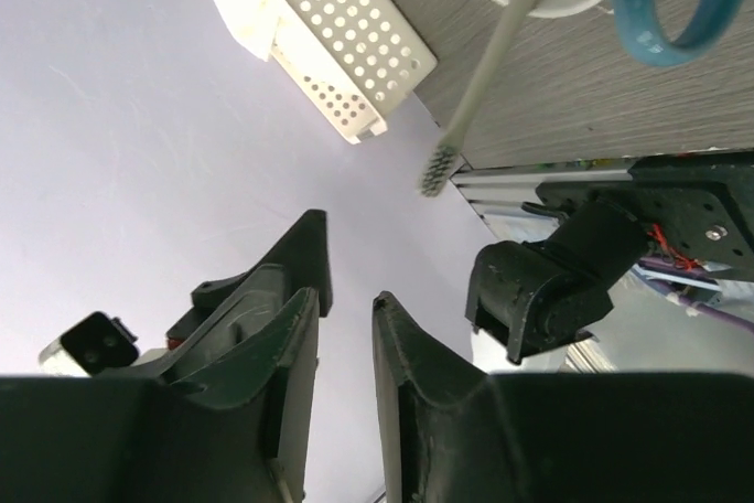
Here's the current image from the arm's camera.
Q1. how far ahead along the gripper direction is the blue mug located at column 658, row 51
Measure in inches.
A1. 2.3 inches

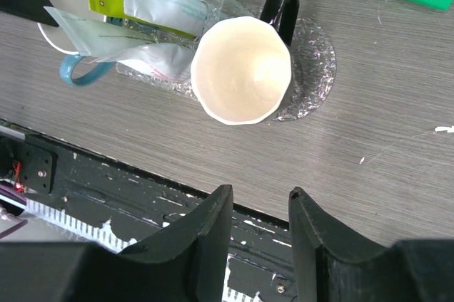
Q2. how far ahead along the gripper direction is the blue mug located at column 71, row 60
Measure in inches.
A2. 7.7 inches

